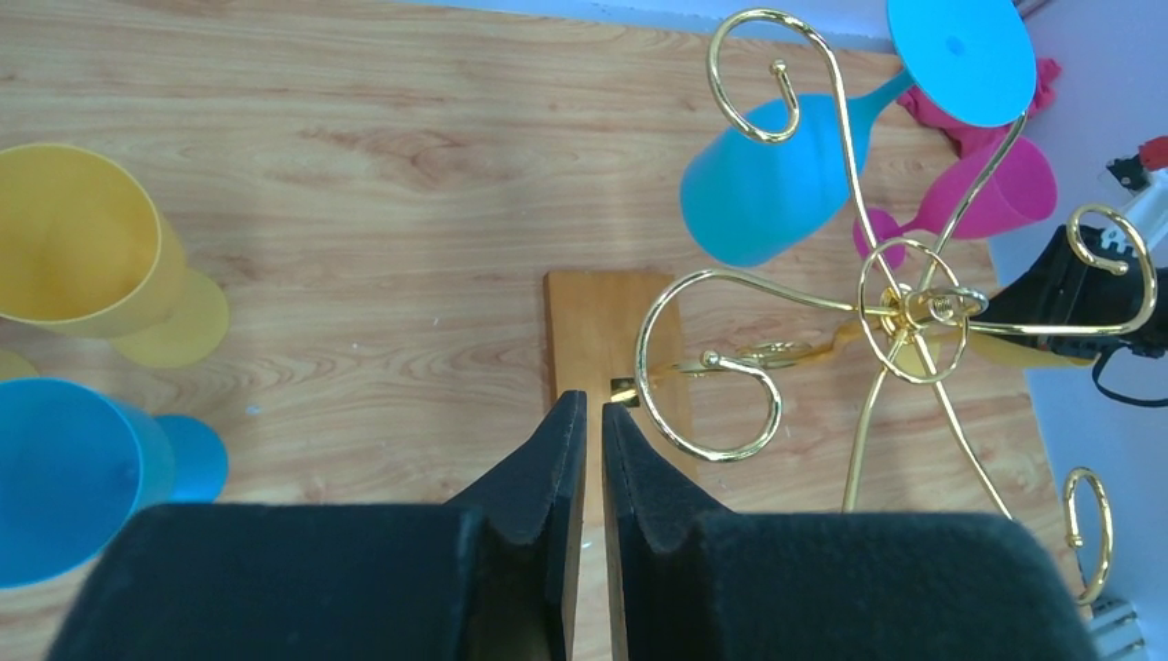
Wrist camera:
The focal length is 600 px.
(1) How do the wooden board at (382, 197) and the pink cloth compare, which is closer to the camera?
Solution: the wooden board
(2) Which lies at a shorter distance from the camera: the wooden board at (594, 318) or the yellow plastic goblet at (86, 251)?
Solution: the yellow plastic goblet
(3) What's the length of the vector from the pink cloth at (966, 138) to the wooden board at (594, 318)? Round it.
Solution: 56 cm
